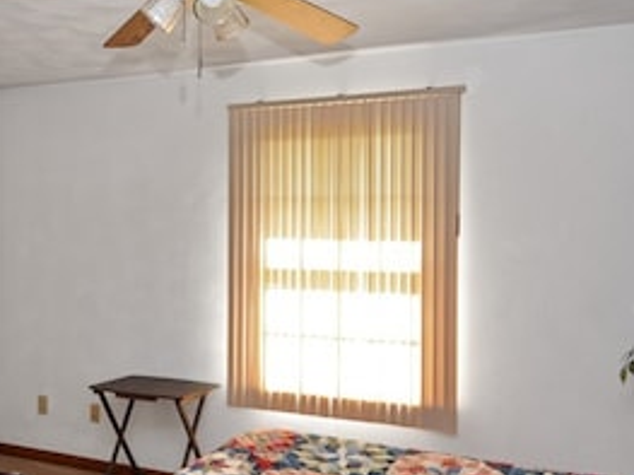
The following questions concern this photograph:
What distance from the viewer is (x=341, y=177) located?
403cm

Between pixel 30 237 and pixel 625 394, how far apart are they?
3446 millimetres

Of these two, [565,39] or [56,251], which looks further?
[56,251]

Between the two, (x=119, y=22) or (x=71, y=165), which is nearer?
(x=119, y=22)

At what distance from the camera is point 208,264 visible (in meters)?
4.33

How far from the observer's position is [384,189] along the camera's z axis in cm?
396

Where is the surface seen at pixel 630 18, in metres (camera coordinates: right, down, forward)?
(1.30, -0.92, 3.56)

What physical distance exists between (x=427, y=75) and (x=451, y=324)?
1.22m

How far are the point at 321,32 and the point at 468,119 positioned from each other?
66.4 inches

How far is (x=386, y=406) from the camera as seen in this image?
3960 mm

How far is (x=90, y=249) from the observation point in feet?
15.1

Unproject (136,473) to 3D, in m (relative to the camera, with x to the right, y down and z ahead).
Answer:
(-1.06, 1.38, 4.33)

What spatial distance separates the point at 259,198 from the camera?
4175mm

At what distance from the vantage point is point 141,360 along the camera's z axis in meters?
4.46

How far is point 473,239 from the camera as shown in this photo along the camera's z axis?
3.88 metres

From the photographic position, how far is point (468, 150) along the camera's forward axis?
12.8 ft

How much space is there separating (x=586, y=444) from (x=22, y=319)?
3.31 metres

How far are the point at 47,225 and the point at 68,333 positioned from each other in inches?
27.5

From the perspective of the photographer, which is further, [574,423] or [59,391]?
[59,391]

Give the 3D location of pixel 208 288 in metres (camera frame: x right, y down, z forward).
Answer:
(-0.63, 0.29, 4.34)

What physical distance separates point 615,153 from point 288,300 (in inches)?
66.6
